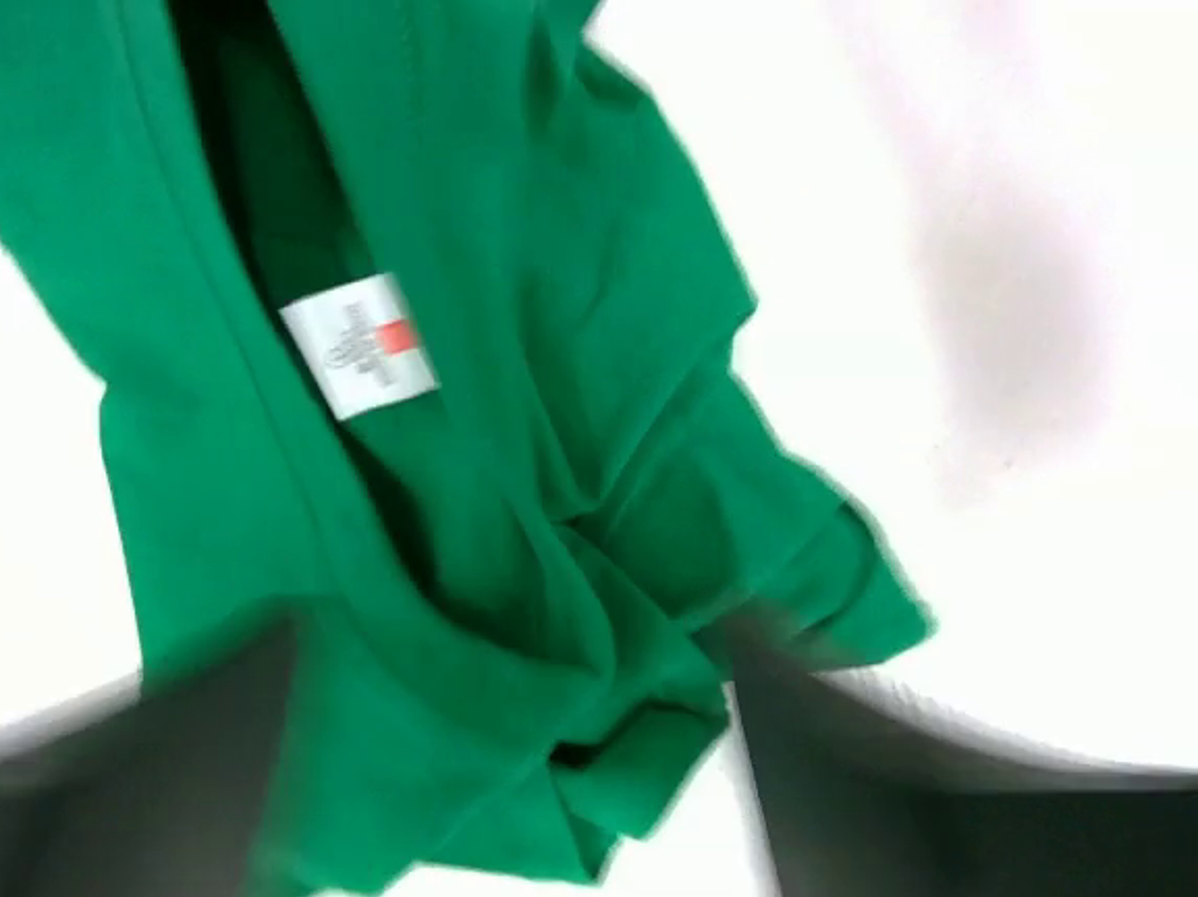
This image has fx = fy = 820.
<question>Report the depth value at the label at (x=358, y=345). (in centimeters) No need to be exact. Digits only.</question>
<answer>19</answer>
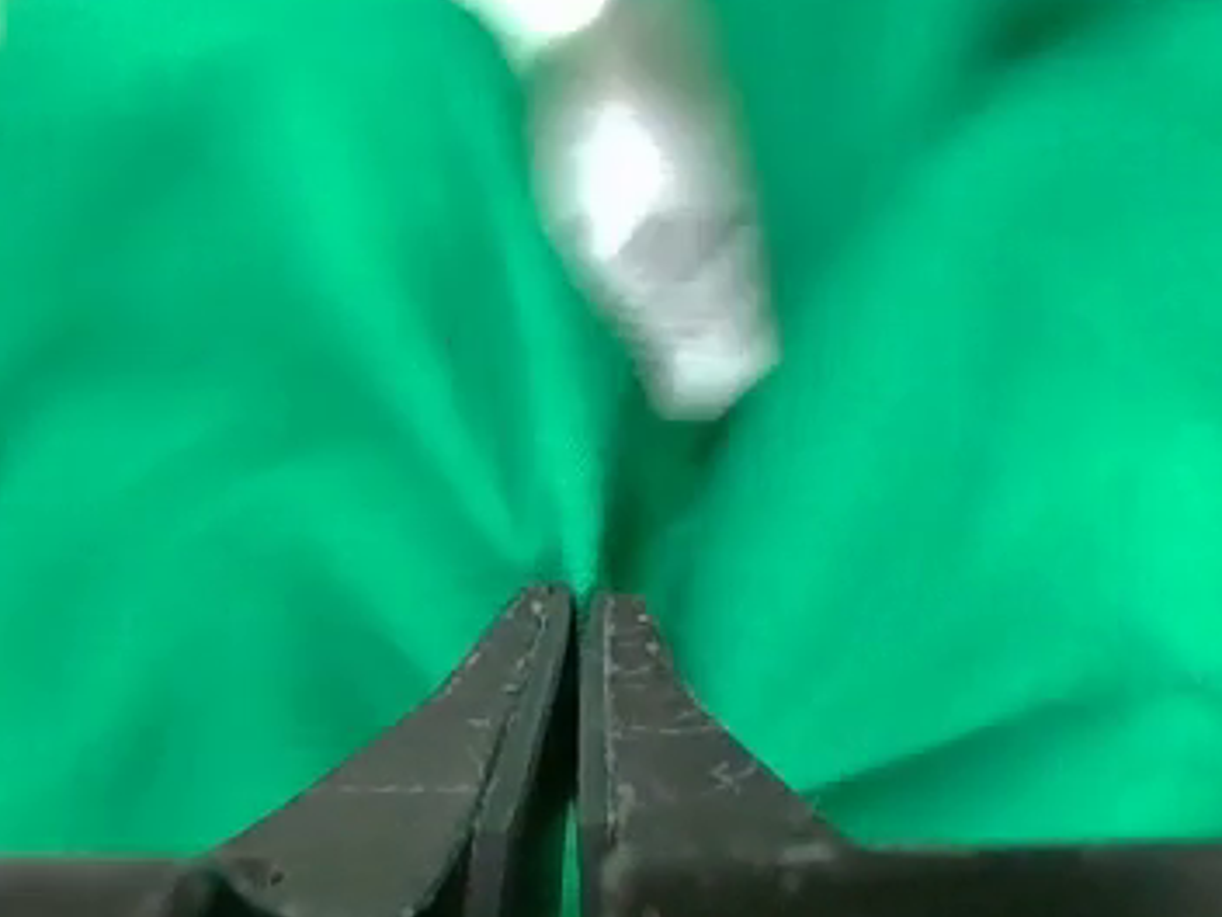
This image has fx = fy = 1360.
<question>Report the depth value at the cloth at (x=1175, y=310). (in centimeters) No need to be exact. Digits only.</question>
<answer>20</answer>
